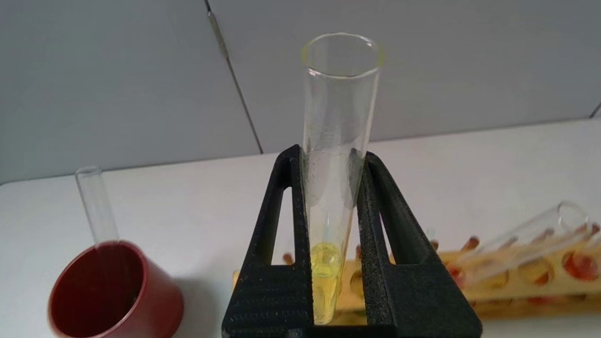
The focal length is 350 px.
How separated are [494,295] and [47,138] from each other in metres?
0.49

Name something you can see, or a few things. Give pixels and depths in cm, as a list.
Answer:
- empty tube [96,204]: 44.3 cm
- dark red cup [112,296]: 33.0 cm

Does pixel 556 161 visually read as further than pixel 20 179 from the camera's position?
No

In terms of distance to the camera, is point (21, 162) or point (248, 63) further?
point (21, 162)

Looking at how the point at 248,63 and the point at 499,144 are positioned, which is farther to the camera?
the point at 499,144

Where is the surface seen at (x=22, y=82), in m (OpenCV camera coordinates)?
(-0.280, -0.087, 0.345)

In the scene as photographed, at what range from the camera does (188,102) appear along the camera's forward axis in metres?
0.38

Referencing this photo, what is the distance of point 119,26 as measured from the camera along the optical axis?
299 millimetres

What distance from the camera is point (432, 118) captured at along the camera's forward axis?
0.41m

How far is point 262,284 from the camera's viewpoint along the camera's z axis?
0.08m

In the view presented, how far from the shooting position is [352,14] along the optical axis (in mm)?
298

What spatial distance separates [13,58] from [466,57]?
434 mm

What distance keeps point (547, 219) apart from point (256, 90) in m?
0.33

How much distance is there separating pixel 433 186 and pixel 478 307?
13.7cm

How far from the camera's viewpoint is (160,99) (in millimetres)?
371

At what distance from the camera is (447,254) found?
26.0cm

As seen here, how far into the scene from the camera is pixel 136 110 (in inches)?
15.02

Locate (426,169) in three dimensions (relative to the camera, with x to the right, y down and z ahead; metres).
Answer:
(0.149, 0.001, 0.408)
